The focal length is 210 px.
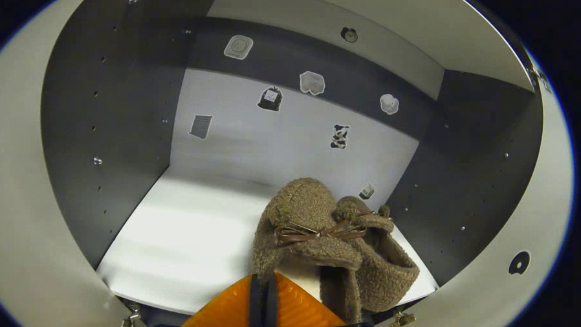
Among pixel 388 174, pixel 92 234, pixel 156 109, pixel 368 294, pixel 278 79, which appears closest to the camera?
pixel 92 234

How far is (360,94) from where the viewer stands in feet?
1.156

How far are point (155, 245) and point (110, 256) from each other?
0.201 feet

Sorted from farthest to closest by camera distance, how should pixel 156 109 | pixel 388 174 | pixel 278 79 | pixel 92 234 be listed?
pixel 388 174 → pixel 278 79 → pixel 156 109 → pixel 92 234

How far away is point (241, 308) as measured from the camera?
0.253 ft

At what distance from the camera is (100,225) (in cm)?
13.2

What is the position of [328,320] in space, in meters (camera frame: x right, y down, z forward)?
(0.021, 0.081, 0.068)

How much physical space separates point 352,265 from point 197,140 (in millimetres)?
325

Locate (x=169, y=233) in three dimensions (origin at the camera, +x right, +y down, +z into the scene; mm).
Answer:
(-151, 99, 216)

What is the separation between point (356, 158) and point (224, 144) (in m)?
0.264

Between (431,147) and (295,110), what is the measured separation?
1.085ft

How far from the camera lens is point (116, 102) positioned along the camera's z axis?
132 mm

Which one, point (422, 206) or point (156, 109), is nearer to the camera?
point (156, 109)

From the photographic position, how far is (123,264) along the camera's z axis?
0.458ft

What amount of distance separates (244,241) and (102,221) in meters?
0.181

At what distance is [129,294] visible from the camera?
0.369 feet

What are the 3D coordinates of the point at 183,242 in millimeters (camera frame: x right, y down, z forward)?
(-130, 109, 212)

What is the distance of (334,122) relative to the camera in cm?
37.1

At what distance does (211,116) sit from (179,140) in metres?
0.079

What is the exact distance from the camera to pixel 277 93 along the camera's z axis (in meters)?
0.329

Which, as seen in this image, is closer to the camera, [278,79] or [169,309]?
[169,309]

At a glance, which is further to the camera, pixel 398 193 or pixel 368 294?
pixel 398 193

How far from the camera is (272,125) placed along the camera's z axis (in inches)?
13.84
